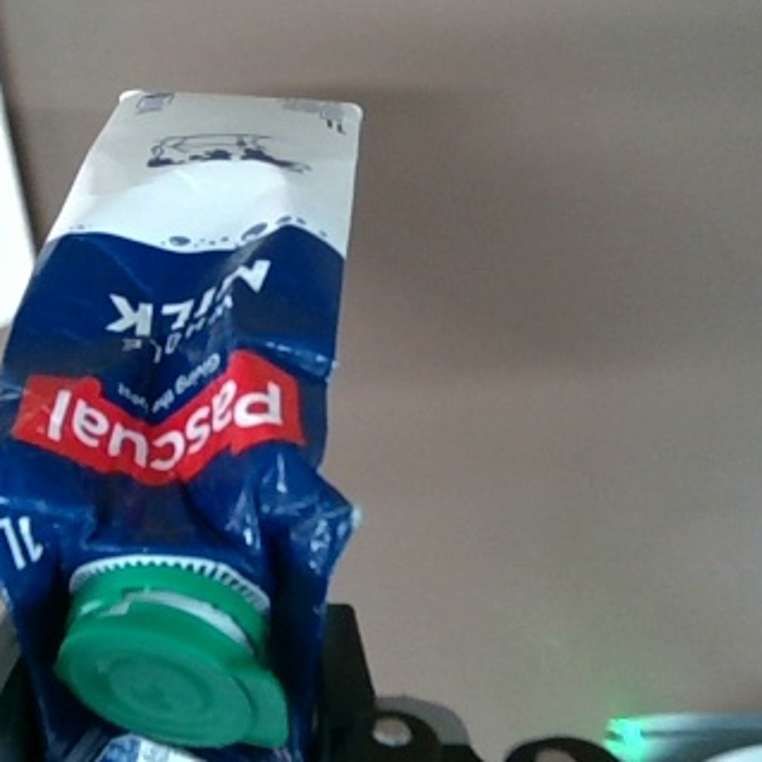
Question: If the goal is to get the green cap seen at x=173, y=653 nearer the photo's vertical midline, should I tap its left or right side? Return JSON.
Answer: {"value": "left"}

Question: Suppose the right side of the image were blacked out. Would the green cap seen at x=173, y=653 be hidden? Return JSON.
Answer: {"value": "no"}

